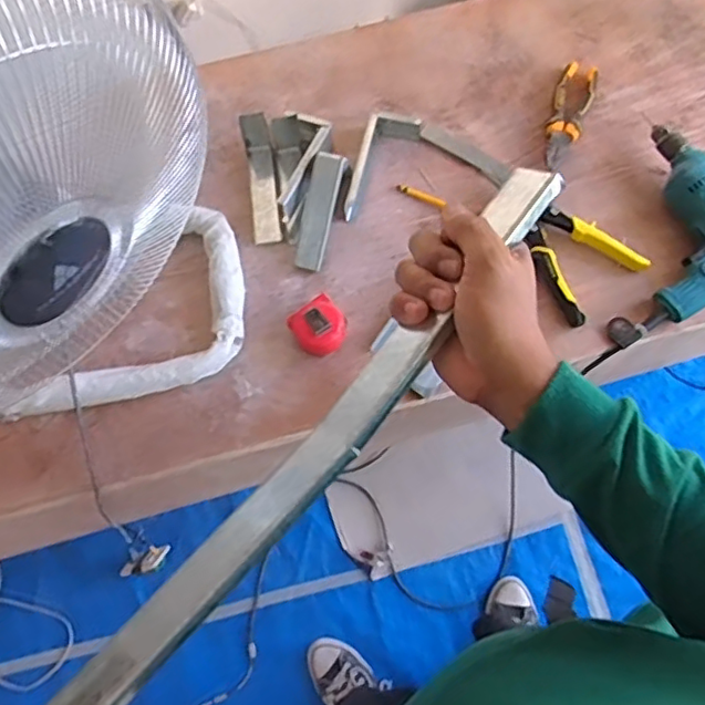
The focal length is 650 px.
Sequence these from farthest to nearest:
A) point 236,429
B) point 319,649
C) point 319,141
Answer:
point 319,649, point 319,141, point 236,429

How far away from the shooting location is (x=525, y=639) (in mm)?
427

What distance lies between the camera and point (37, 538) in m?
1.02

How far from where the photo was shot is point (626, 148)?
868mm

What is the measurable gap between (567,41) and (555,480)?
0.78 meters

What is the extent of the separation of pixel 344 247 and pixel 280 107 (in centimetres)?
24.9

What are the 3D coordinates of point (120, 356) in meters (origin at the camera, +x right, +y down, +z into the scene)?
(-0.294, 0.006, 0.820)

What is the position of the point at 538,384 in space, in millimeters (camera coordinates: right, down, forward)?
(115, 20, 400)

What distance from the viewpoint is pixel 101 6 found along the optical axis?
1.535 ft

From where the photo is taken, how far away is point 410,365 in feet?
1.36

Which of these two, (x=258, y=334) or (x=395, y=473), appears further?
(x=395, y=473)

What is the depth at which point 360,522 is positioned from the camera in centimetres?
139.0

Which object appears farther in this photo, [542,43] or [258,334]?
[542,43]

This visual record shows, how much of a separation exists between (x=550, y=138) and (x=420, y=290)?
0.57 metres

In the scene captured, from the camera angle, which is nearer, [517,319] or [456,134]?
[517,319]

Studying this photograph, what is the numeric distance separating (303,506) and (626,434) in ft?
0.66

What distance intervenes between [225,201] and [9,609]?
1.05 m

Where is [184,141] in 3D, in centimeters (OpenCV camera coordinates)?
(-15.1, -19.0, 58.0)

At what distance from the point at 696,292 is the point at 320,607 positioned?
38.12 inches

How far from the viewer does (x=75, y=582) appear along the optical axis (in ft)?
4.54

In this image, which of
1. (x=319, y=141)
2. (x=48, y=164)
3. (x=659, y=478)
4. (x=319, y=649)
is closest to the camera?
(x=659, y=478)

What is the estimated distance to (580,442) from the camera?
395 millimetres

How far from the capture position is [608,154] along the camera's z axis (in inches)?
34.42
